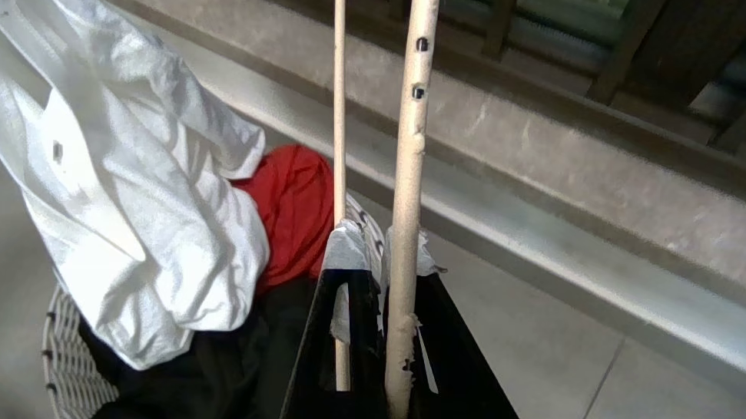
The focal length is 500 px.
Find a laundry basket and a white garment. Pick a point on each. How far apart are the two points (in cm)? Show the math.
Laundry basket: at (79, 389), depth ≈ 51.5 cm
White garment: at (120, 143), depth ≈ 37.1 cm
Difference in the image plane ≈ 24.5 cm
Depth difference = 51.5 − 37.1 = 14.4 cm
Distance = √(difference in the image plane² + depth difference²) = √(24.5² + 14.4²) = 28.4 cm
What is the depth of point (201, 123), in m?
0.423
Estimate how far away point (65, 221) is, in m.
0.365
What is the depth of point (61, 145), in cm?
34.5
